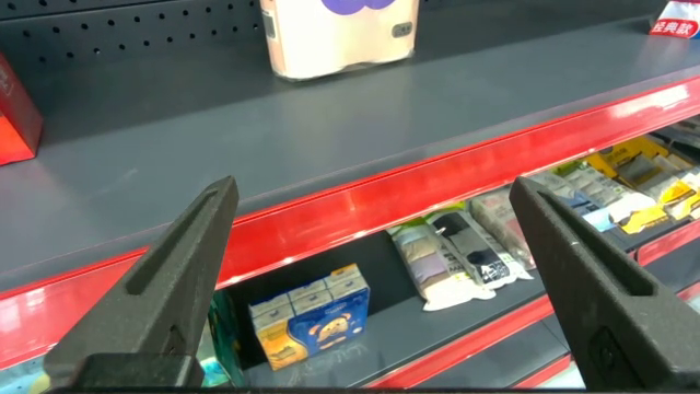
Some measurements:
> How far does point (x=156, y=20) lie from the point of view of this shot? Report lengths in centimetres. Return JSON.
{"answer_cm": 38.7}
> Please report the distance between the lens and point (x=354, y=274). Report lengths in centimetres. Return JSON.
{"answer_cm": 50.9}
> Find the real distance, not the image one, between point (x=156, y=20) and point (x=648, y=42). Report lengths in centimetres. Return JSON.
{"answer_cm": 55.6}
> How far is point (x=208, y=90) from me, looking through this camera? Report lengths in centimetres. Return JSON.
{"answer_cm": 34.5}
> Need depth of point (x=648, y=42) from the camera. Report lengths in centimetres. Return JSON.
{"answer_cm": 41.1}
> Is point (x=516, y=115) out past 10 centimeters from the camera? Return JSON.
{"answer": true}
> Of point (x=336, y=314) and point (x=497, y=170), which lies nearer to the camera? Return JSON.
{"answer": "point (x=497, y=170)"}
